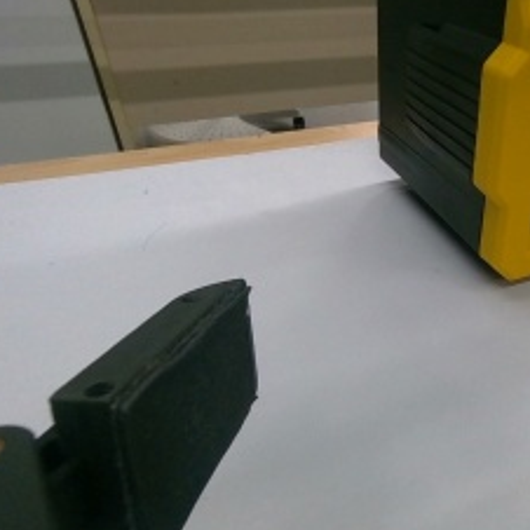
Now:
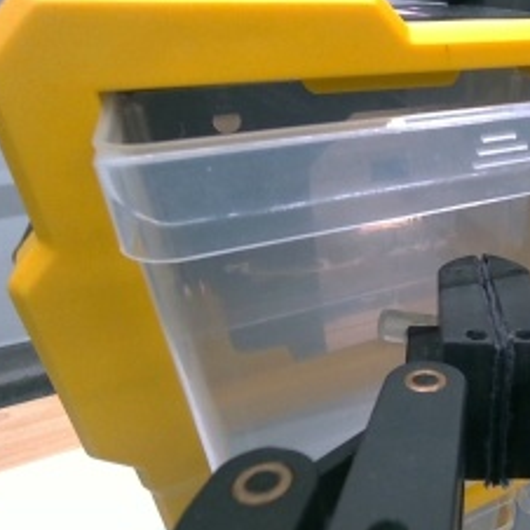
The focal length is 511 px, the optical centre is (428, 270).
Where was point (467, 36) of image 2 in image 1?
out of view
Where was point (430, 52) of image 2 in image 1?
out of view
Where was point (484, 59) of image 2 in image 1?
out of view
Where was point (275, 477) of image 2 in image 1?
on the gripper
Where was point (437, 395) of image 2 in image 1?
out of view
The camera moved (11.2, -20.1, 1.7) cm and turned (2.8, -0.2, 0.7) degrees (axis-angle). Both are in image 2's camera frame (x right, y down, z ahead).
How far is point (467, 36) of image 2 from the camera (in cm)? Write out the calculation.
Match in image 1: out of view, so can't triangulate
Depth by eye ≈ 11.7 cm
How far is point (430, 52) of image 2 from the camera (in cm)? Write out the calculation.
Match in image 1: out of view, so can't triangulate
Depth by eye ≈ 11.3 cm
